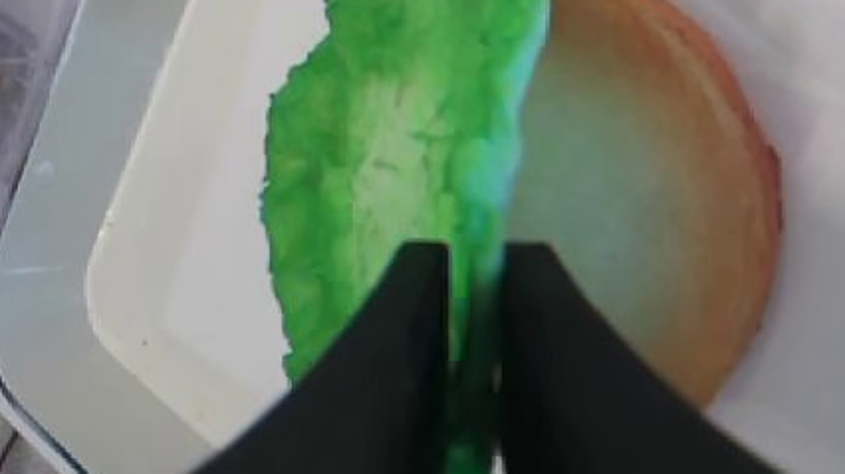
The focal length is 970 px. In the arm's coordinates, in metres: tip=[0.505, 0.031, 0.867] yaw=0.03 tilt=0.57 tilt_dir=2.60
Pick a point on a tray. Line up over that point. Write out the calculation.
Tray: at (155, 260)
Going straight down, the gripper lands at: (472, 307)
Gap right in the picture ≈ -0.138 m
Gap up in the picture ≈ -0.027 m (measured in the arm's xy plane; from this camera angle, the point appears above the landing spot)
Picture right, in the arm's axes = (cos(yaw), sin(yaw)) = (cos(0.03), sin(0.03)) = (1.000, 0.030)
Picture up, in the arm's axes = (-sin(yaw), cos(yaw)) = (-0.030, 1.000)
Move = gap right · picture right + gap up · picture up = -0.138 · (1.000, 0.030) + (-0.027) · (-0.030, 1.000) = (-0.137, -0.031) m
Target = tip + move = (0.505, 0.031) + (-0.137, -0.031) = (0.368, 0.000) m
Distance to move = √((-0.137)² + (-0.031)²) = 0.140 m
Lined up already (within 0.02 m)? 0.140 ≥ 0.02, so no
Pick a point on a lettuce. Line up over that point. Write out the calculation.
Lettuce: at (401, 161)
Going straight down, the gripper lands at: (472, 307)
Gap right in the picture ≈ -0.016 m
Gap up in the picture ≈ 0.016 m
Picture right, in the arm's axes = (cos(yaw), sin(yaw)) = (cos(0.03), sin(0.03)) = (1.000, 0.030)
Picture up, in the arm's axes = (-sin(yaw), cos(yaw)) = (-0.030, 1.000)
Move = gap right · picture right + gap up · picture up = -0.016 · (1.000, 0.030) + 0.016 · (-0.030, 1.000) = (-0.016, 0.016) m
Target = tip + move = (0.505, 0.031) + (-0.016, 0.016) = (0.489, 0.047) m
Distance to move = √((-0.016)² + 0.016²) = 0.023 m
Lined up already (within 0.02 m)? 0.023 ≥ 0.02, so no
